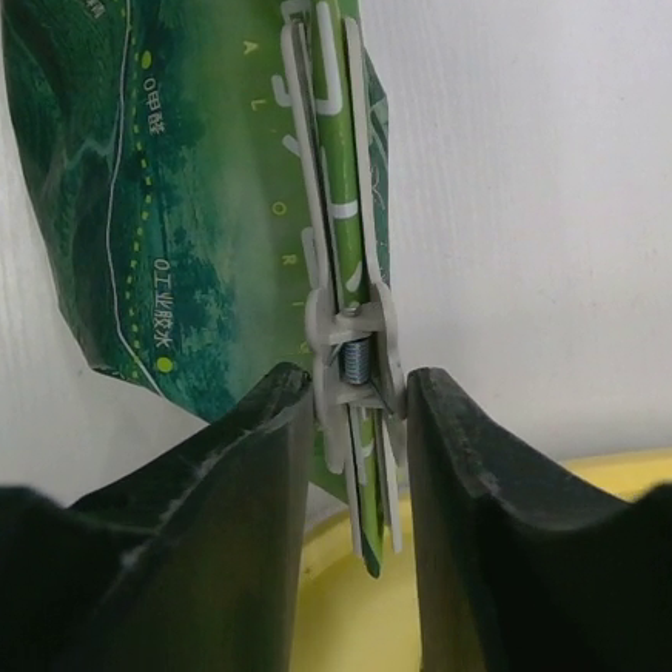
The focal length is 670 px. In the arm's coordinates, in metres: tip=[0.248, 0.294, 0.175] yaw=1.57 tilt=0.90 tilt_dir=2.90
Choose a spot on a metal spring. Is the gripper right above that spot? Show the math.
Metal spring: at (353, 367)
Where the gripper would land: (358, 380)
Error right in the picture: about -0.002 m
Error up in the picture: about 0.003 m
Picture right, in the arm's axes = (cos(yaw), sin(yaw)) = (cos(1.57), sin(1.57)) = (0.001, 1.000)
Picture up, in the arm's axes = (-sin(yaw), cos(yaw)) = (-1.000, 0.001)
Move = error right * picture right + error up * picture up = -0.002 * (0.001, 1.000) + 0.003 * (-1.000, 0.001) = (-0.003, -0.002) m
Goal = tip + move = (0.248, 0.294) + (-0.003, -0.002) = (0.245, 0.292) m
Distance to move = sqrt((-0.003)^2 + (-0.002)^2) = 0.004 m
Lined up (within 0.02 m)? 0.004 < 0.02, so yes
